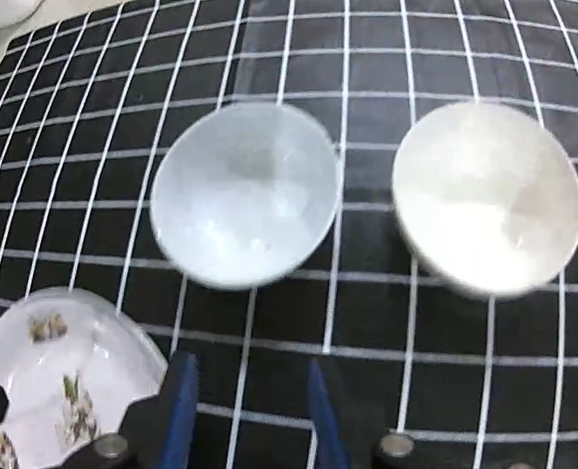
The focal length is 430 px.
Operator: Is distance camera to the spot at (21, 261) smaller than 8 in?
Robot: No
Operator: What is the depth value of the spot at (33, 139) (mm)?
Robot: 372 mm.
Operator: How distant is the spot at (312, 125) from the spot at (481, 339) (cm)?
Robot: That's roughly 16 cm.
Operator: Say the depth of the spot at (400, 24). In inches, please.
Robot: Close to 13 in.
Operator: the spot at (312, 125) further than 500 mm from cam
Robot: No
